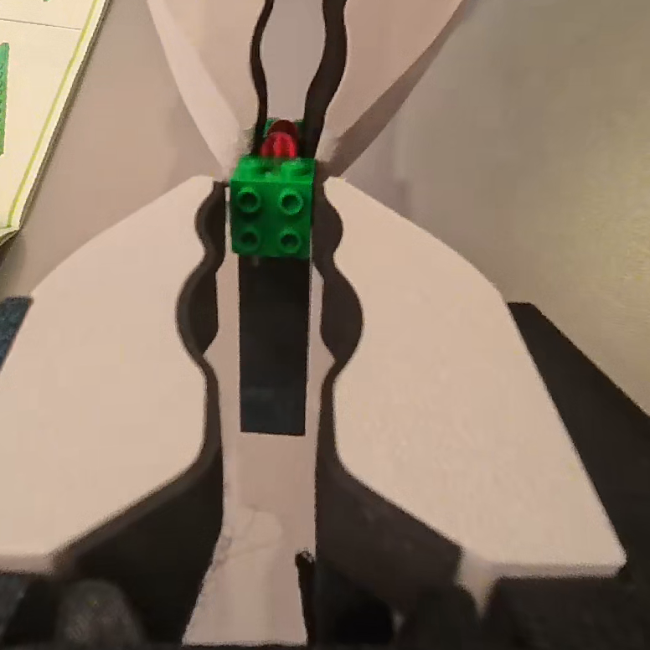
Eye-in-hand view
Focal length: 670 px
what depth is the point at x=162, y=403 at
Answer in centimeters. 7.9
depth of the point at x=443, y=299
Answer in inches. 3.9
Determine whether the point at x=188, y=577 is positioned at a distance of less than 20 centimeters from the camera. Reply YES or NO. YES
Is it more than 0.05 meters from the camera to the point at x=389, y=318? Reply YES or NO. YES
